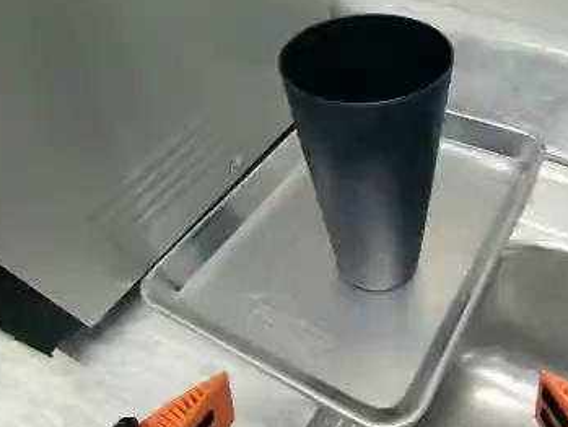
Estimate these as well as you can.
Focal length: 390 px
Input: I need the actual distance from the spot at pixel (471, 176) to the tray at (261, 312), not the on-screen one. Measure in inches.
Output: 9.3 inches
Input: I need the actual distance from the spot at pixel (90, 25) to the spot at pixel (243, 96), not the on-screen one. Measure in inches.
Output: 4.9 inches
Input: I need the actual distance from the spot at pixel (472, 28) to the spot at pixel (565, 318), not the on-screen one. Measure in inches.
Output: 11.6 inches
